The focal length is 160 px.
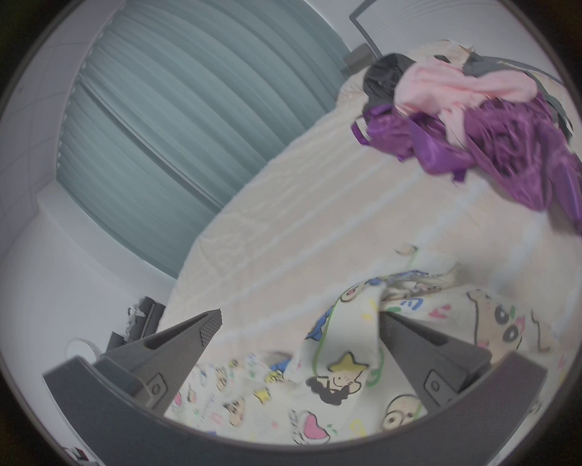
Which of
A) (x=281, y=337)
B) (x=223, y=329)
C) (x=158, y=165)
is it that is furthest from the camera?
(x=158, y=165)

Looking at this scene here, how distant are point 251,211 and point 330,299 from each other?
454 mm

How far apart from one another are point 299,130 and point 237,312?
1277mm

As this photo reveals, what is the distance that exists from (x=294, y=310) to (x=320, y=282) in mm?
48

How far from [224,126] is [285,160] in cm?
77.6

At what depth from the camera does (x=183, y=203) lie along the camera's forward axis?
4.426 ft

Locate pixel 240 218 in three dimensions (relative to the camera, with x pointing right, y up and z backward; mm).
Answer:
(-198, 57, -603)

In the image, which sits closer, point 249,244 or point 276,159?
point 249,244

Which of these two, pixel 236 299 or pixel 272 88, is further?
pixel 272 88

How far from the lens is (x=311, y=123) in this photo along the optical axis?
1.070m

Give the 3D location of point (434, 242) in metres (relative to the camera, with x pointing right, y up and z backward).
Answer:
(0.136, -0.009, -0.115)

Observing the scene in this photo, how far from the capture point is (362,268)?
0.516 ft

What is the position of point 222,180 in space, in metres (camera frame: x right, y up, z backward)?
(-0.599, 0.462, -1.274)

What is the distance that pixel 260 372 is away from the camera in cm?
13.9

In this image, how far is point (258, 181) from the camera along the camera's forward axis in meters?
0.794

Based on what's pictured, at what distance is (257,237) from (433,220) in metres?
0.348

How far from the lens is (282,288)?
0.729 feet

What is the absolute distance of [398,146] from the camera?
0.197 metres

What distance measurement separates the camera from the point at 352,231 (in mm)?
197

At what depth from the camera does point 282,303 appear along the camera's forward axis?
206 mm

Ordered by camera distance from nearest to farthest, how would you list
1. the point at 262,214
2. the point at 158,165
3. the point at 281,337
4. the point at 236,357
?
the point at 281,337 < the point at 236,357 < the point at 262,214 < the point at 158,165

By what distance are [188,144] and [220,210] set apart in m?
0.669
